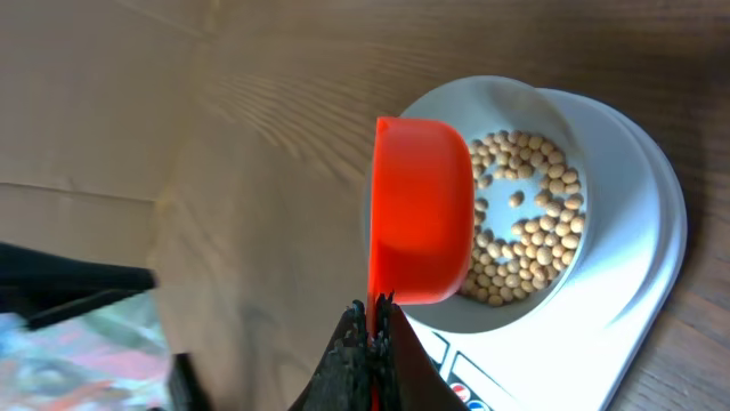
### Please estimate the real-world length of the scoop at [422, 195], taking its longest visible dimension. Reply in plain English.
Along its longest axis, the scoop at [422, 195] measures 2.1 inches.

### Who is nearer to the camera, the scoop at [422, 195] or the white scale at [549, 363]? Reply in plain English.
Of the scoop at [422, 195] and the white scale at [549, 363], the shallower in depth is the scoop.

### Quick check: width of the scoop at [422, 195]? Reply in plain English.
The width across the scoop at [422, 195] works out to 1.2 inches.

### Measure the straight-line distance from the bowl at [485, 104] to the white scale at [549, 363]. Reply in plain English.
The straight-line distance between the bowl at [485, 104] and the white scale at [549, 363] is 5.3 inches.

